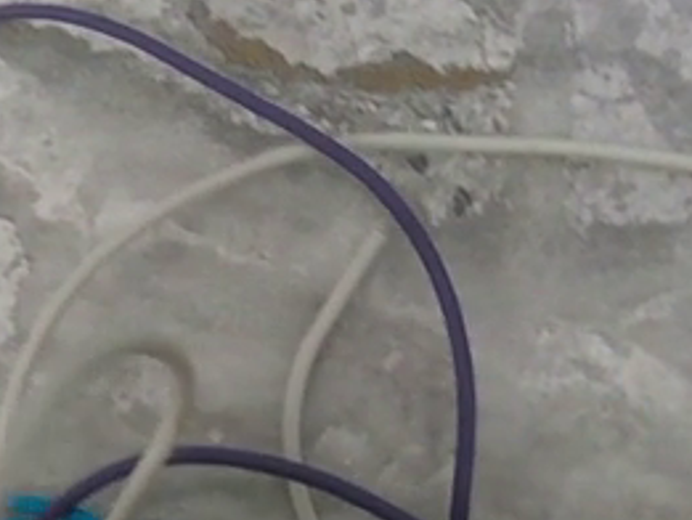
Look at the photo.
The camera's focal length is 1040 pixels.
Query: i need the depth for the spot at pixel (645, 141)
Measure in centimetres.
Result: About 11.9 centimetres
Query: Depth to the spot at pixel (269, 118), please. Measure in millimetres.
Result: About 124 millimetres
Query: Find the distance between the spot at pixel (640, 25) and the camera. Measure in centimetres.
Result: About 12.4 centimetres
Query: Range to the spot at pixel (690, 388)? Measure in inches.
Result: About 4.3 inches
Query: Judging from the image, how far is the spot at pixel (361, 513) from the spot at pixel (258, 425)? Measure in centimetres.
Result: About 1.5 centimetres
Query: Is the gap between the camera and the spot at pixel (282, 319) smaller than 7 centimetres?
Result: No
